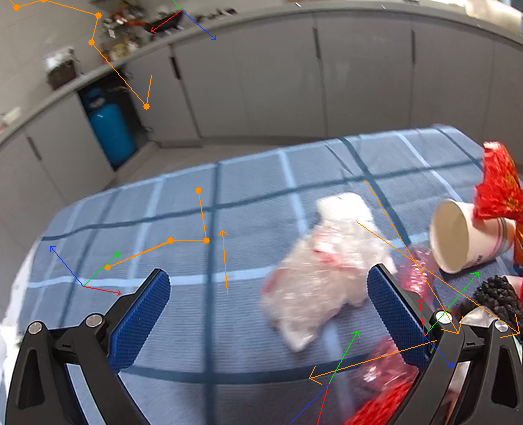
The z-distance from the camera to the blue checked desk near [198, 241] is 274 millimetres.
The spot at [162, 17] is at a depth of 1098 millimetres.
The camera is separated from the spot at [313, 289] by 142 millimetres.
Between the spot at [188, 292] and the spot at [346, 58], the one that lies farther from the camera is the spot at [346, 58].
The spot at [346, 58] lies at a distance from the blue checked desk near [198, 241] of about 1009 millimetres.
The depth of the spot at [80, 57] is 1237 millimetres.
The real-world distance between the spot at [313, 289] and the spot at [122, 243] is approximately 271 millimetres.
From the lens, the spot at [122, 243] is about 295 millimetres away.
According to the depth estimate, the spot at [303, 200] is 283 millimetres from the camera.
